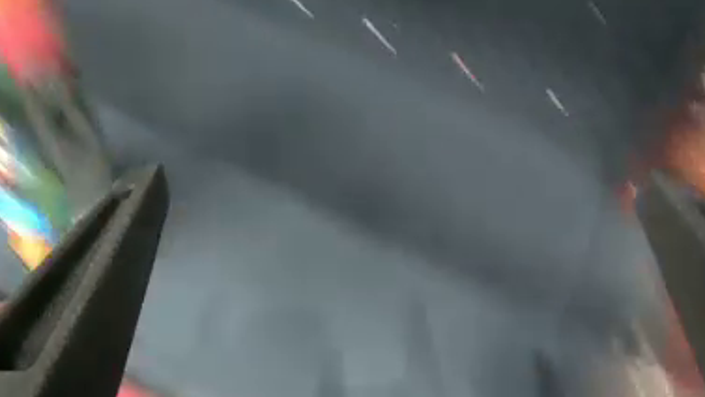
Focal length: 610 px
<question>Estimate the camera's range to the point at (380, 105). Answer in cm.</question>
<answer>It's roughly 46.9 centimetres from the lens.</answer>
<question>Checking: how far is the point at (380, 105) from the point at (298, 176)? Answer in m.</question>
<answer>Best guess: 0.095 metres.</answer>
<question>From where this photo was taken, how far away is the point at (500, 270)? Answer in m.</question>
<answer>0.385 metres.</answer>
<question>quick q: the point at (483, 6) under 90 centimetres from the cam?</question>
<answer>yes</answer>
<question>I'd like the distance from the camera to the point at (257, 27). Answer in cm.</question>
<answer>51.5 centimetres.</answer>
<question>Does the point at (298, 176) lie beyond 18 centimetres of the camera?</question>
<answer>yes</answer>
